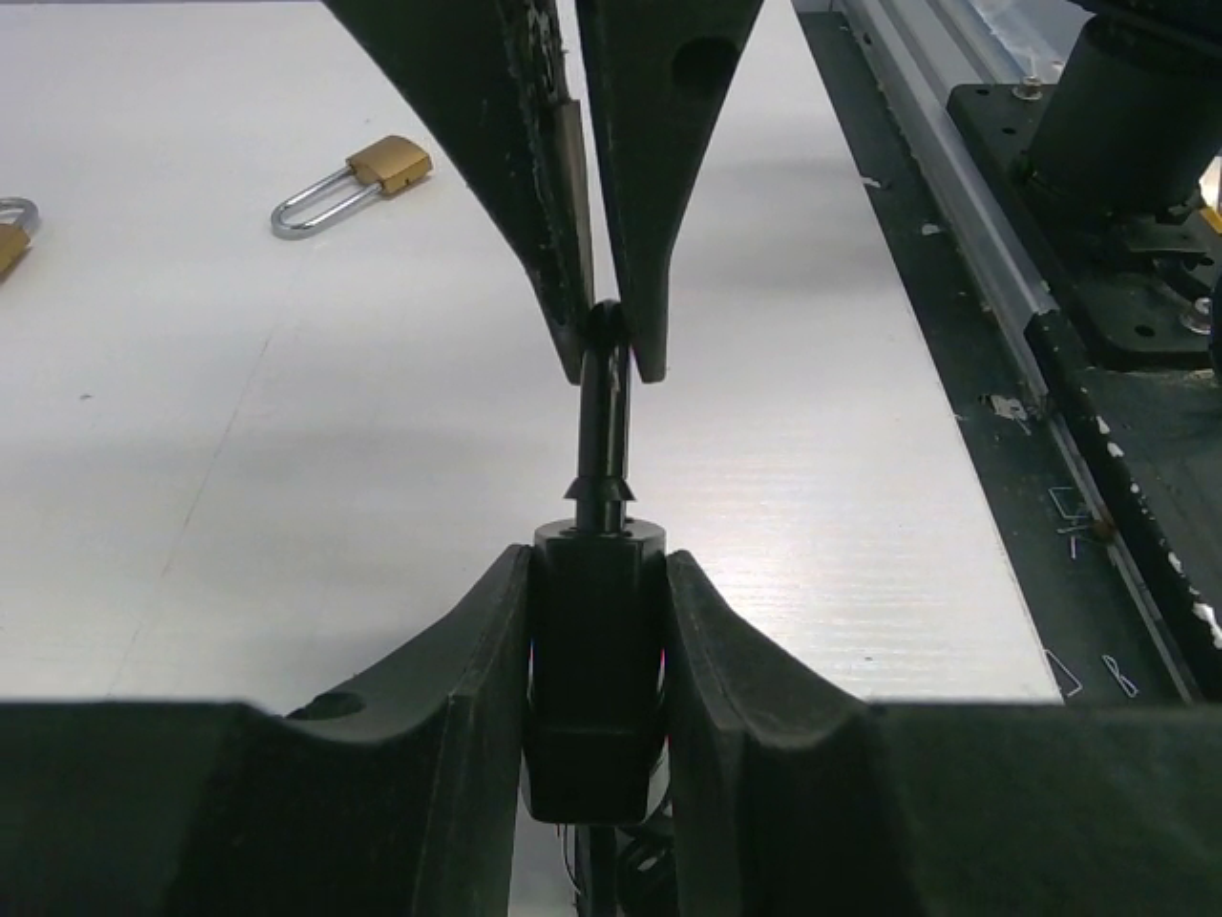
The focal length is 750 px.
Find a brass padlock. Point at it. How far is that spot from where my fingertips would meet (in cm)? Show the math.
Where the fingertips would meet: at (596, 562), depth: about 14.9 cm
Brass padlock: at (392, 163), depth: about 32.7 cm
Ahead = object depth - fingertip depth = 32.7 - 14.9 = 17.8 cm
Right of the fingertips: about -9.5 cm
Down from the fingertips: about -15.4 cm
Total distance = sqrt(ahead^2 + right^2 + down^2) = sqrt(17.8^2 + (-9.5)^2 + (-15.4)^2) = 25.4 cm
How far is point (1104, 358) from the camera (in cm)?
25.2
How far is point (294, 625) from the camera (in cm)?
19.6
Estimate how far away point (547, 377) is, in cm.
25.5
